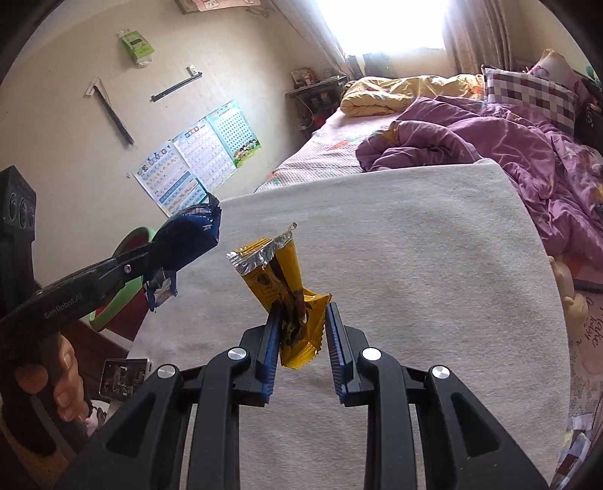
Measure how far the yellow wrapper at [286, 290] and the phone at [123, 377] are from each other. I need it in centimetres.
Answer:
Roughly 34.5 centimetres in a straight line.
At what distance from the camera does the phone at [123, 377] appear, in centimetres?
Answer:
The camera is 23.8 centimetres from the phone at [123, 377].
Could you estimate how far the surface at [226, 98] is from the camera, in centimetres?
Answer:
Looks like 169.3 centimetres.
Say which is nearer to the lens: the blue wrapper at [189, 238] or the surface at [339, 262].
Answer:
The blue wrapper at [189, 238] is in front.
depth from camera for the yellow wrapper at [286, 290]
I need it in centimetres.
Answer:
The camera is 10.7 centimetres from the yellow wrapper at [286, 290].
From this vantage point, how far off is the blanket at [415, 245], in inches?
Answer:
Somewhere near 8.6 inches.
